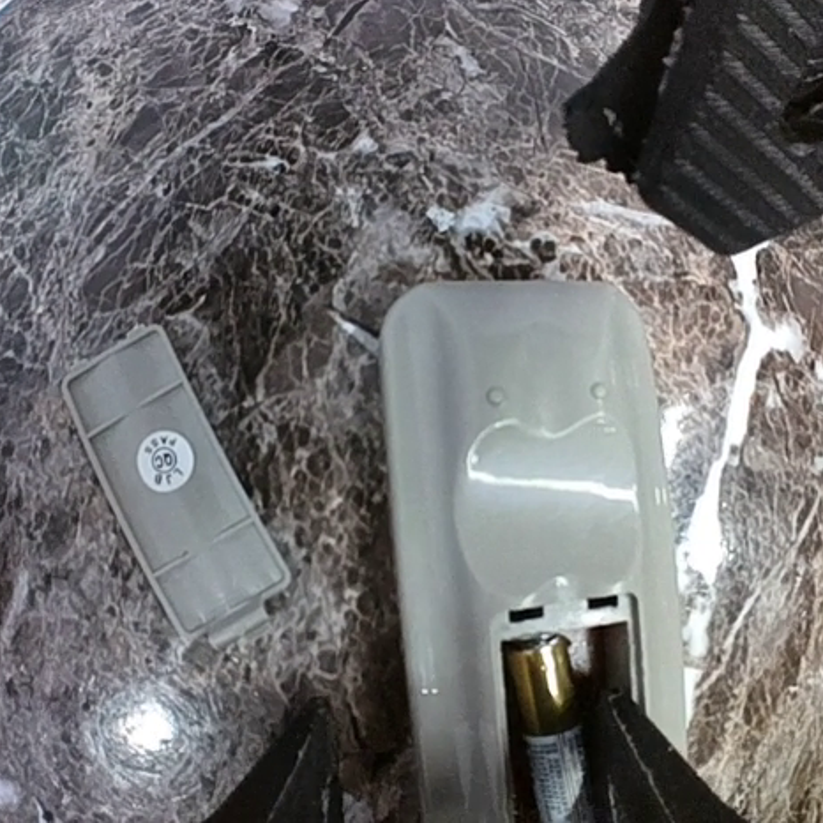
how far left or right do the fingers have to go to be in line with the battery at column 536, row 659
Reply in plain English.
Relative to the jaws, the side-to-side position of the battery at column 536, row 659 is 1.0 cm to the right.
